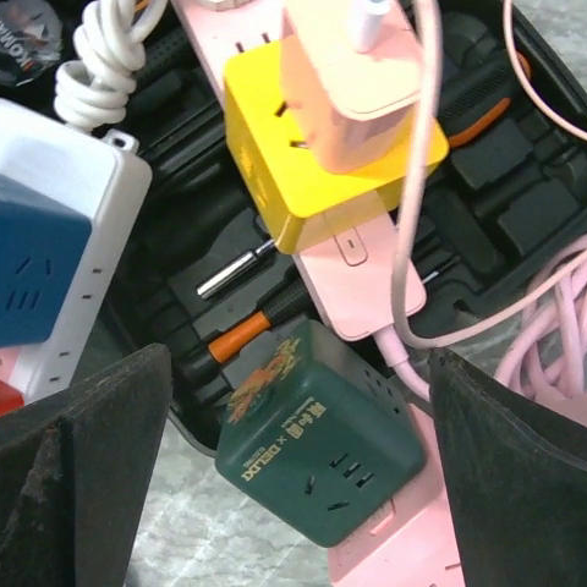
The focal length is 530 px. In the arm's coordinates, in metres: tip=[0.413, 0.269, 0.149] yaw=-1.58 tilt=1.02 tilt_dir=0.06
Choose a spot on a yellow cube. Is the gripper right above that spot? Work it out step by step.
Yellow cube: pixel (313, 202)
Going straight down, the gripper lands at: (312, 359)
Error right in the picture ≈ 0.003 m
Error up in the picture ≈ 0.049 m
Picture right, in the arm's axes = (cos(yaw), sin(yaw)) = (cos(-1.58), sin(-1.58)) = (-0.009, -1.000)
Picture up, in the arm's axes = (-sin(yaw), cos(yaw)) = (1.000, -0.009)
Move = error right * picture right + error up * picture up = 0.003 * (-0.009, -1.000) + 0.049 * (1.000, -0.009) = (0.049, -0.003) m
Target = tip + move = (0.413, 0.269) + (0.049, -0.003) = (0.462, 0.266) m
Distance to move = sqrt(0.049^2 + (-0.003)^2) = 0.049 m
Lined up (within 0.02 m)? 0.049 >= 0.02, so no
